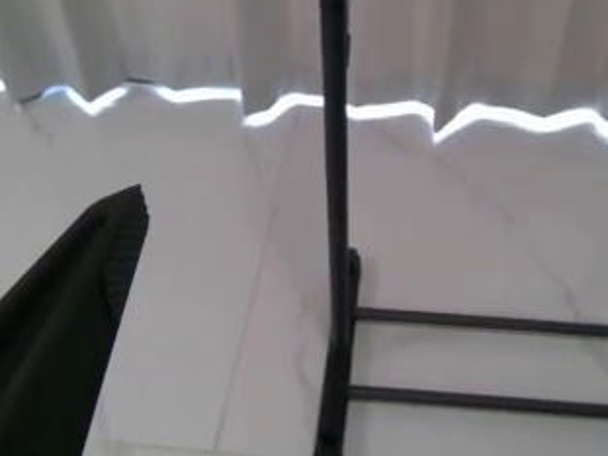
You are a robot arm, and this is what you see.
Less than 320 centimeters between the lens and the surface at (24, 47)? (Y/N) Y
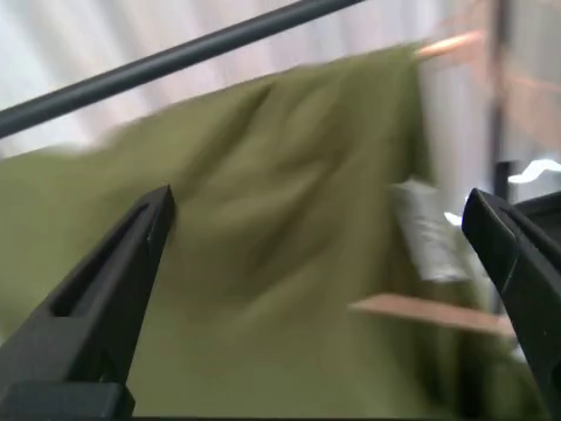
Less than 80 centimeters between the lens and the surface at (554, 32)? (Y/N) N
